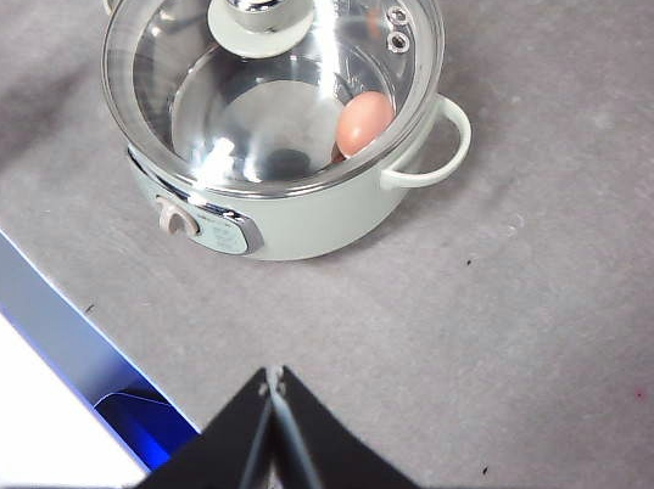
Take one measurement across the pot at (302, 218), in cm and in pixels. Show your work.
Physical span ≈ 24.5 cm
Edges: (117, 123), (469, 123)
Span in pixels = 469 - 117 = 352 px
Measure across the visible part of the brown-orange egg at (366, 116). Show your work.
Physical span ≈ 5.7 cm
Edges: (336, 146), (388, 95)
Span in pixels = sqrt((388 - 336)^2 + (146 - 95)^2) = 73 px
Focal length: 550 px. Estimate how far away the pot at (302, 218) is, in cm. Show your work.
Depth = focal length * physical span / span in pixels = 550 * 24.5 / 352 = 38.3 cm
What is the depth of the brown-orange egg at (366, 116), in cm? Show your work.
Depth = focal length * physical span / span in pixels = 550 * 5.7 / 73 = 42.9 cm
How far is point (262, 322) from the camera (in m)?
0.470
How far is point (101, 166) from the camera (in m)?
0.533
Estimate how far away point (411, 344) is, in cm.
45.2
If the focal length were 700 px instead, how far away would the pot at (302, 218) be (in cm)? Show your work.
Depth = focal length * physical span / span in pixels = 700 * 24.5 / 352 = 48.7 cm
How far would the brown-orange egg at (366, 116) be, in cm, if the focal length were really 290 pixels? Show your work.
Depth = focal length * physical span / span in pixels = 290 * 5.7 / 73 = 22.6 cm
